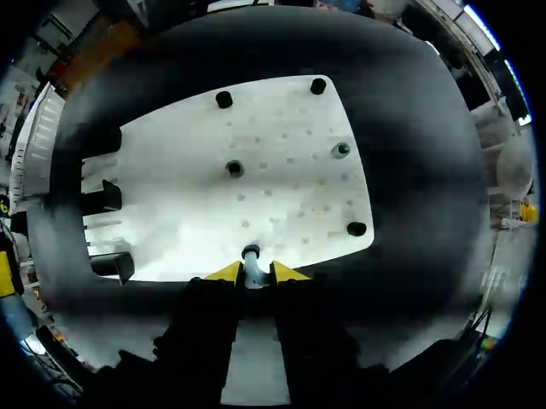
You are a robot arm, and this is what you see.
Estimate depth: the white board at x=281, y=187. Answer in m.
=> ~0.131 meters
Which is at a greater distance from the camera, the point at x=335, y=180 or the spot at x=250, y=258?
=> The point at x=335, y=180
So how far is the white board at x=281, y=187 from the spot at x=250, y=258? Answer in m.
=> ~0.055 meters
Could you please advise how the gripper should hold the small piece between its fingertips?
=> Gently but firmly, keeping it upright
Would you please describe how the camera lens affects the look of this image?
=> The wide fisheye lens curves the scene and leaves the corners dark.
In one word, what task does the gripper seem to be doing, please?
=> Grasping
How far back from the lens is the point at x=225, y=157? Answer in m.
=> ~0.133 meters
